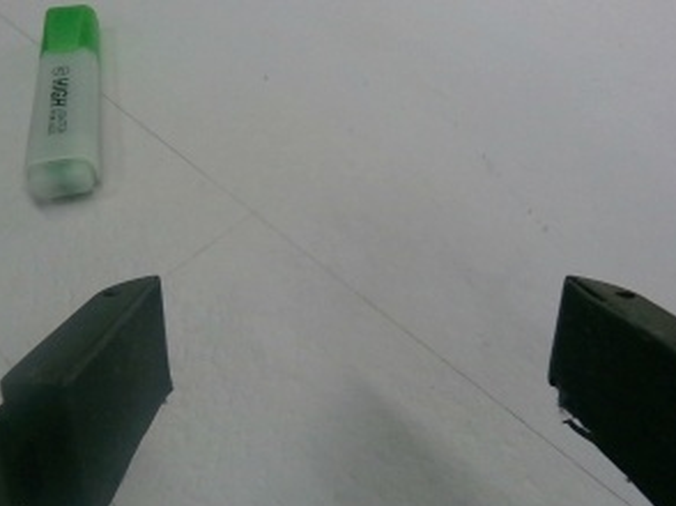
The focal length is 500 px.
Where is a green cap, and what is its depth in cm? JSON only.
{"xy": [70, 35], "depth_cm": 22.5}
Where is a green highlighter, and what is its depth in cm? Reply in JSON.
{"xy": [65, 118], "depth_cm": 19.1}
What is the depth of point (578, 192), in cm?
19.7
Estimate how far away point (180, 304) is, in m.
0.16
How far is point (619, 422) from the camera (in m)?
0.08
